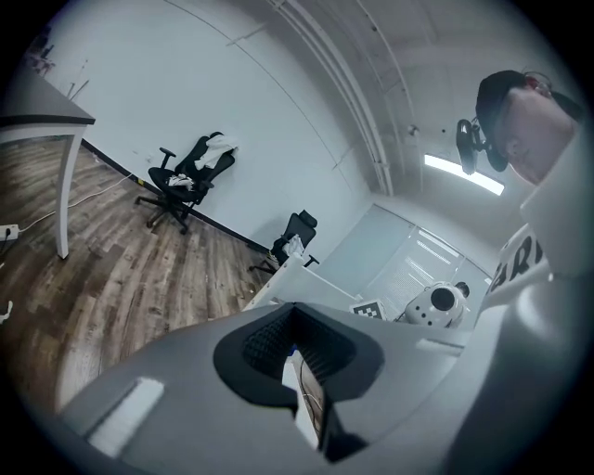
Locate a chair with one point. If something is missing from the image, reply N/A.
(298, 228)
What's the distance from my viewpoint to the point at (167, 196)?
Its depth is about 118 cm.
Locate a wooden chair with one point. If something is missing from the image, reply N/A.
N/A
